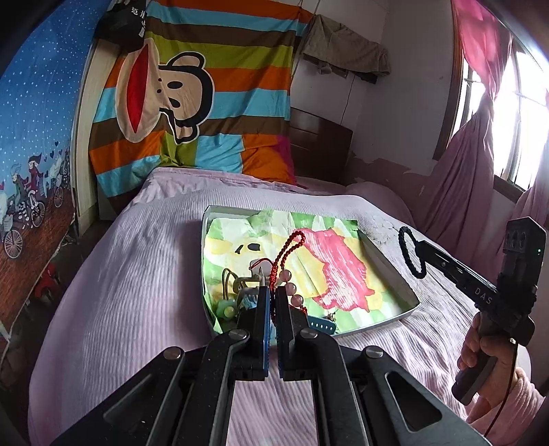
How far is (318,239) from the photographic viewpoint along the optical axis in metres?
0.414

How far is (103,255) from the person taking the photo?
29.2 centimetres

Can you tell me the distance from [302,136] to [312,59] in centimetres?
70.0

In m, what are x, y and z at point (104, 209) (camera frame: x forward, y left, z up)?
(1.019, 1.055, 0.192)

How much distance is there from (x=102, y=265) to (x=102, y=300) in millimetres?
128

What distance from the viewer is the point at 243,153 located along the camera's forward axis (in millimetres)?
1167

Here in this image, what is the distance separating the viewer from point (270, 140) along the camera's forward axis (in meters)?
1.294

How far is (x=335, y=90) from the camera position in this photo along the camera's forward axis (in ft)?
4.638

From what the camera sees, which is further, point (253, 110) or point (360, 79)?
point (360, 79)

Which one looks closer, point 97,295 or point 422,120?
point 97,295

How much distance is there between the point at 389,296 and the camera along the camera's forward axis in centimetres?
34.0

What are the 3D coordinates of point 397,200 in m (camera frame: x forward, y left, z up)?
(1.147, -0.793, 0.245)

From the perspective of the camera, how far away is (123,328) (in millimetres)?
150

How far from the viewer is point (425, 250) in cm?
17.8

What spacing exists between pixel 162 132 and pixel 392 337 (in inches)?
49.22

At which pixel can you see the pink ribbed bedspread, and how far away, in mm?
(137, 281), 207 mm

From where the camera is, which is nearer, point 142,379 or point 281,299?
point 142,379

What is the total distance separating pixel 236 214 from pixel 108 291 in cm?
24.8
